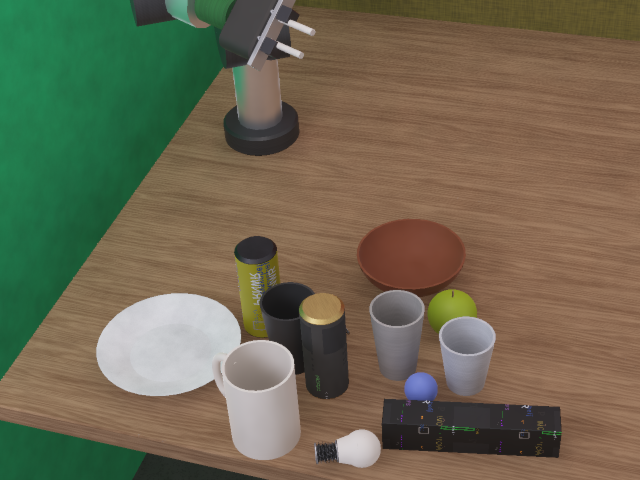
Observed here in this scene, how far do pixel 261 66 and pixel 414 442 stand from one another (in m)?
0.475

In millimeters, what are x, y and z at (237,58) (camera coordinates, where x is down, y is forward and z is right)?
(-268, 1686, -122)

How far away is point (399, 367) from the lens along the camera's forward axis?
1.388 meters

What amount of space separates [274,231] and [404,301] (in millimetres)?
318

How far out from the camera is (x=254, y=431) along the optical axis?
129.2cm

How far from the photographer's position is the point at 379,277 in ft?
5.067

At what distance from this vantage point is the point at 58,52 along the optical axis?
1687mm

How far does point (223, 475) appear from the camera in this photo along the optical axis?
86.44 inches

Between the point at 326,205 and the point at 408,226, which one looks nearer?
the point at 408,226

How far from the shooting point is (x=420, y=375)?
135.8 cm

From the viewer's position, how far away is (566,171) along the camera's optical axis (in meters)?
1.717

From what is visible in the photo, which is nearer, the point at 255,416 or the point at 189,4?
the point at 255,416

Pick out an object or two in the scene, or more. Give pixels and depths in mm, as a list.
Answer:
- cup (466,340): 1390 mm
- box (471,428): 1285 mm

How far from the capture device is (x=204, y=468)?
7.255 ft

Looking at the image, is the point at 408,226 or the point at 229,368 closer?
the point at 229,368

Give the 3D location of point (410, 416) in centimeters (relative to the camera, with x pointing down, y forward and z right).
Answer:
(20.1, 130.1, 10.3)

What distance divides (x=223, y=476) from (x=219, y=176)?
706 millimetres

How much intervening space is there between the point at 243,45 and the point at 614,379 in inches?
23.67
